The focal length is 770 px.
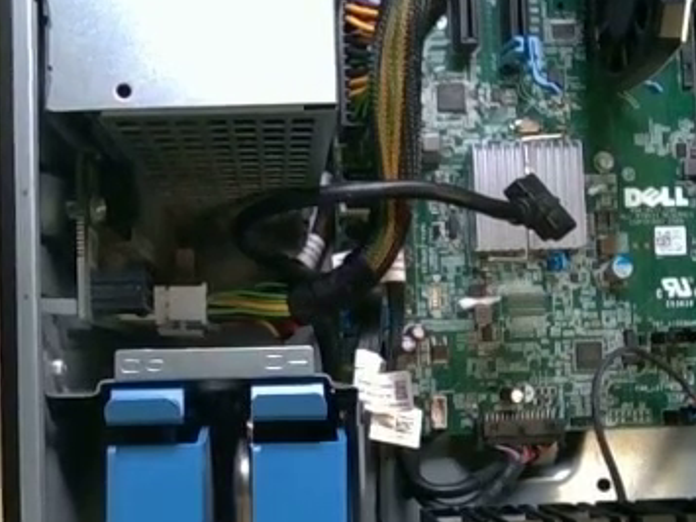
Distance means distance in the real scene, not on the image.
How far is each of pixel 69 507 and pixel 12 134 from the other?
84 millimetres

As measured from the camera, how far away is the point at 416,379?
315mm

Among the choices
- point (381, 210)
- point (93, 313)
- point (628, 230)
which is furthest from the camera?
point (628, 230)

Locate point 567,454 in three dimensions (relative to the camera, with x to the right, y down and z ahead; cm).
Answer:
(9.4, 8.3, 33.2)

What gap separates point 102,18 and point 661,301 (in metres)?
0.252

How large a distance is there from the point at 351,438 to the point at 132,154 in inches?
3.57

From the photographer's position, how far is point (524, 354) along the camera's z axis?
32.0cm

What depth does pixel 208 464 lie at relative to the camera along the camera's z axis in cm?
17.1

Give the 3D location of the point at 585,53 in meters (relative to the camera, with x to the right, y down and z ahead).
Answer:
(0.098, -0.085, 0.340)

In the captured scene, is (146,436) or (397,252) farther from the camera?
(397,252)

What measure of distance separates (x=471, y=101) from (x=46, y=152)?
0.677 feet

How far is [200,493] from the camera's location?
167mm

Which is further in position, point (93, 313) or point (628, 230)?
point (628, 230)

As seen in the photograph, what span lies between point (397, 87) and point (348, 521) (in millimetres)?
134

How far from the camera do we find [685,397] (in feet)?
1.063

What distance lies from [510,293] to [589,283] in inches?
1.30

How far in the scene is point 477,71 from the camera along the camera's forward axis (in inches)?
13.17

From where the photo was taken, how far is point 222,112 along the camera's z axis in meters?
0.172

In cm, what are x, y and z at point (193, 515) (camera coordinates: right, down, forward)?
(-3.5, 5.7, 16.6)

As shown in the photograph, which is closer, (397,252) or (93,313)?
(93,313)

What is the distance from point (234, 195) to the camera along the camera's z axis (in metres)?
0.244

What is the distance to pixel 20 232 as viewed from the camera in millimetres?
157

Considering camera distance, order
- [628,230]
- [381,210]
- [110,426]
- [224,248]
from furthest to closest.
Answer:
[628,230], [224,248], [381,210], [110,426]
